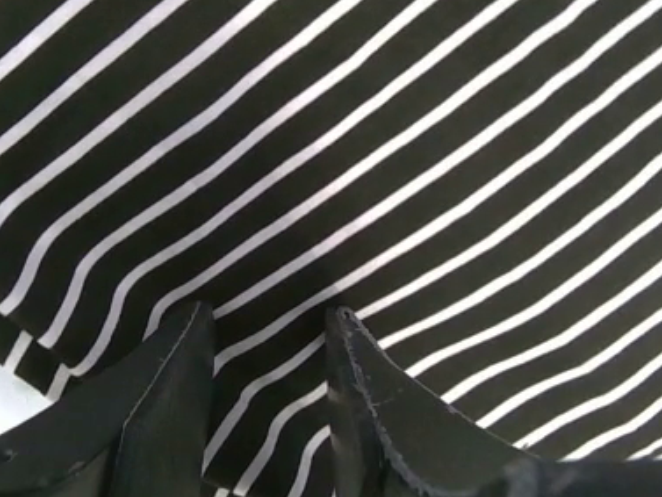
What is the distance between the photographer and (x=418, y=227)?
150mm

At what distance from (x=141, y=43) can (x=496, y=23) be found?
70 millimetres

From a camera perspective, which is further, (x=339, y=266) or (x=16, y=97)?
(x=339, y=266)

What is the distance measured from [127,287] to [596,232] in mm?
105

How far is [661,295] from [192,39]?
0.123 m

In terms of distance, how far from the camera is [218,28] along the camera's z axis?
0.128 m

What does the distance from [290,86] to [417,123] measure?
27 mm

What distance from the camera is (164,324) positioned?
128 mm

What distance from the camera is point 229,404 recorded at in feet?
0.526

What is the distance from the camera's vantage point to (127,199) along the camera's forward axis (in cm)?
13.9

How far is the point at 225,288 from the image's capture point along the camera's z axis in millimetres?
150

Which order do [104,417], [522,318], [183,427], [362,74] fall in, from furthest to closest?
1. [522,318]
2. [362,74]
3. [183,427]
4. [104,417]

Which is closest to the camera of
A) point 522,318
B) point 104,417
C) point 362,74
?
point 104,417

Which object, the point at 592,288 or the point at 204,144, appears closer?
the point at 204,144

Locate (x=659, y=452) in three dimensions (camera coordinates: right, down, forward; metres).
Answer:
(0.087, 0.054, 0.188)

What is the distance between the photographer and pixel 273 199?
14.3 cm

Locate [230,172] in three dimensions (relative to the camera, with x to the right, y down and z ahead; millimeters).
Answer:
(-21, -16, 140)

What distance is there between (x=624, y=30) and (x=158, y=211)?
0.104m

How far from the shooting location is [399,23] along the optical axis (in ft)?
0.437

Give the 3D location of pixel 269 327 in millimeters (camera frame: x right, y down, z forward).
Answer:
(-14, 18, 154)

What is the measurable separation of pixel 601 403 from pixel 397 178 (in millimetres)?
82

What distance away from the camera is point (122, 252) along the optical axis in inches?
5.65
